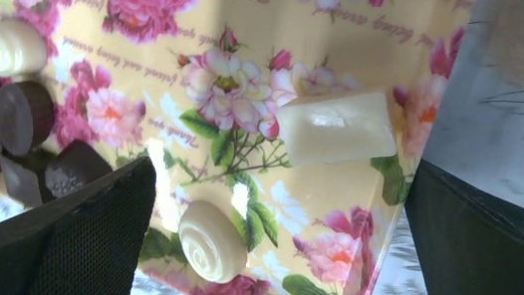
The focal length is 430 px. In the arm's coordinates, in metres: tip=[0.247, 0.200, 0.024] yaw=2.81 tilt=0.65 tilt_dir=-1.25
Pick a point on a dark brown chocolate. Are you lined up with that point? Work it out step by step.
Dark brown chocolate: pixel (80, 166)
Going straight down, the gripper lands at: (281, 164)
Error right in the picture ≈ -0.106 m
Error up in the picture ≈ -0.027 m
Picture right, in the arm's axes = (cos(yaw), sin(yaw)) = (cos(2.81), sin(2.81)) = (-0.946, 0.326)
Picture up, in the arm's axes = (-sin(yaw), cos(yaw)) = (-0.326, -0.946)
Move = error right × picture right + error up × picture up = -0.106 × (-0.946, 0.326) + (-0.027) × (-0.326, -0.946) = (0.109, -0.009) m
Goal = tip + move = (0.247, 0.200) + (0.109, -0.009) = (0.356, 0.191) m
Length of the move = √(0.109² + (-0.009)²) = 0.109 m
Lined up (within 0.02 m)? 0.109 ≥ 0.02, so no
